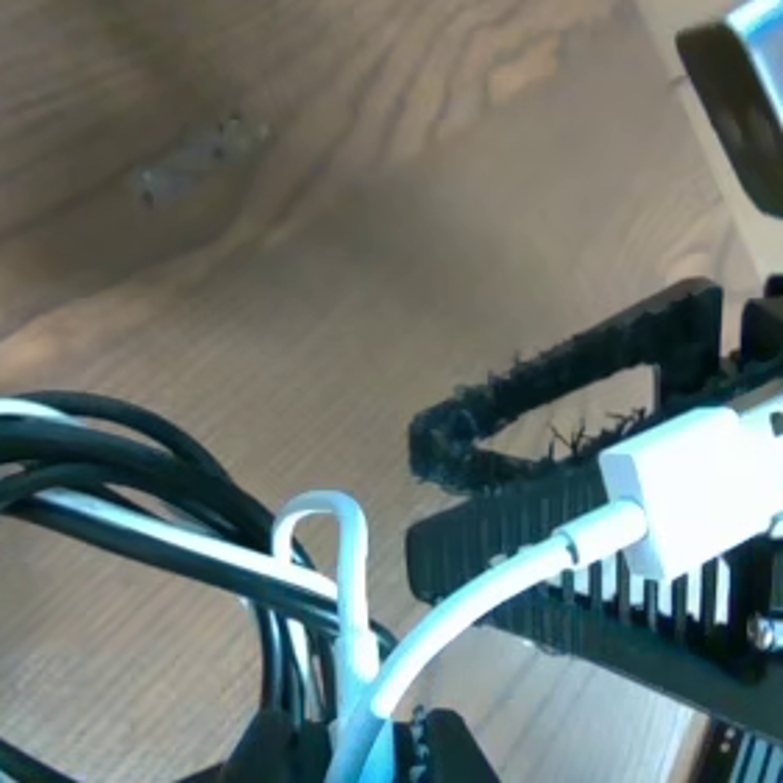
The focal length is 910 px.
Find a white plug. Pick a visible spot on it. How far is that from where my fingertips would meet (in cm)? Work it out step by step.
Where the fingertips would meet: pixel (351, 764), depth ≈ 9.5 cm
White plug: pixel (728, 466), depth ≈ 13.9 cm
Ahead = object depth - fingertip depth = 13.9 - 9.5 = 4.4 cm
Right of the fingertips ≈ 5.8 cm
Down from the fingertips ≈ -3.0 cm
Distance = sqrt(ahead^2 + right^2 + down^2) = sqrt(4.4^2 + 5.8^2 + (-3.0)^2) = 7.9 cm
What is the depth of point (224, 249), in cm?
35.9
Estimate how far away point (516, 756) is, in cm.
42.2
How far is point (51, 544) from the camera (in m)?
0.28
